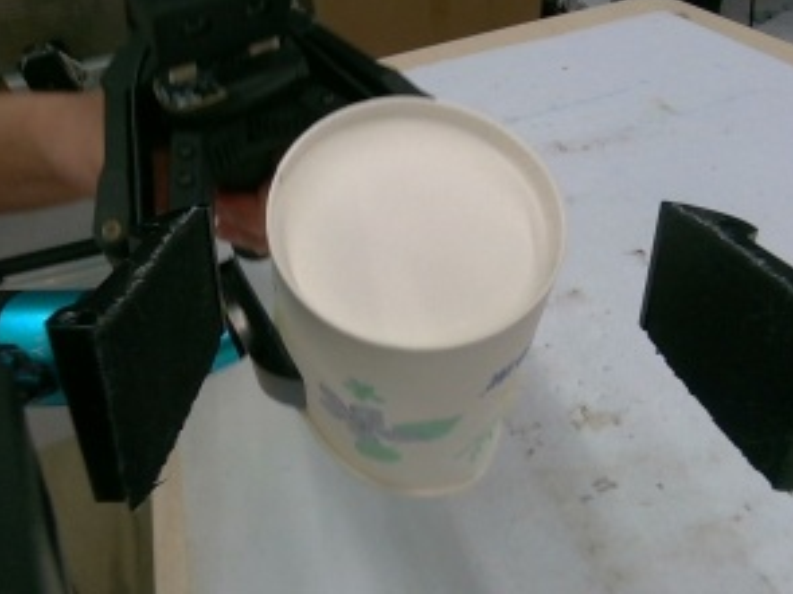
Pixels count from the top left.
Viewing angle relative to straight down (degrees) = 46
